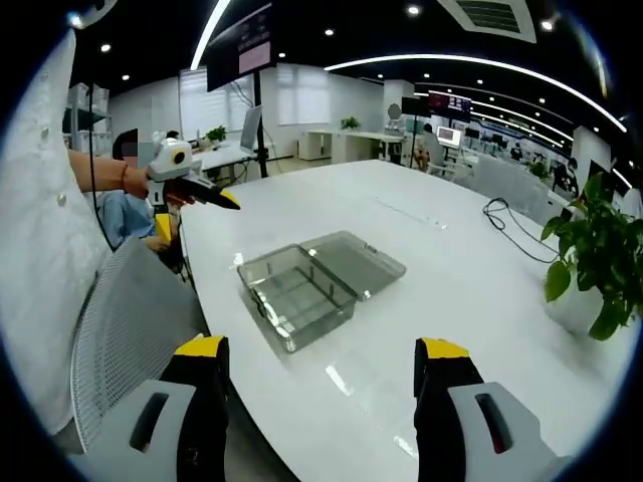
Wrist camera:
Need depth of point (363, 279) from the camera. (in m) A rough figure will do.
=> Depth: 0.33 m.
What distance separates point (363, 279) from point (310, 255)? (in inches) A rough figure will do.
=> My estimate is 4 in.
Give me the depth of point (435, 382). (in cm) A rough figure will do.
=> The depth is 9 cm.
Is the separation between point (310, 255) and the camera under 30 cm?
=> No
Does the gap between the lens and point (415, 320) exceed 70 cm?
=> No
